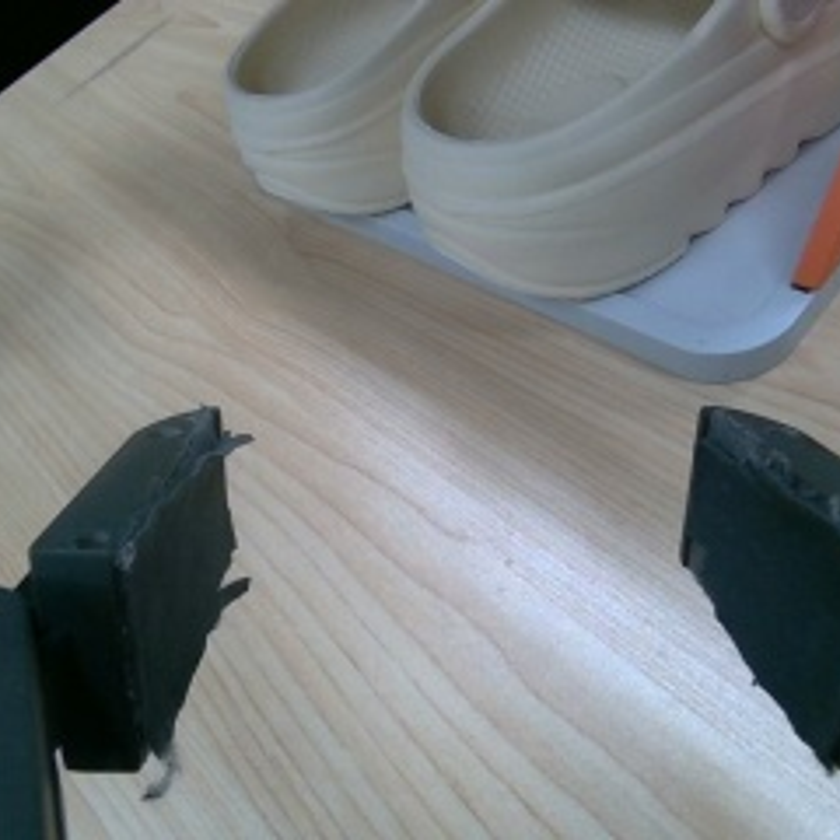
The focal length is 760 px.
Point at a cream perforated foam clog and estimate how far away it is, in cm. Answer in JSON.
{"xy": [607, 113], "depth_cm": 18.3}
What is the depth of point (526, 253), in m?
0.20
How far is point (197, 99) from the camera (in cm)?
39.6
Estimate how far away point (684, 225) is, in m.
0.21
